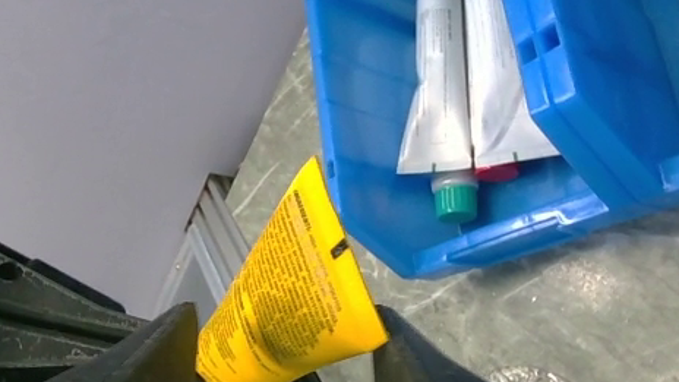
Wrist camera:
Robot, how far forward along the gripper's pointing direction is the blue bin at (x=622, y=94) from your fingertips?
14.1 cm
how far r the fingers from the yellow tube
1.4 cm
how much to nudge the hand left or right for the blue bin
15.0 cm to the right
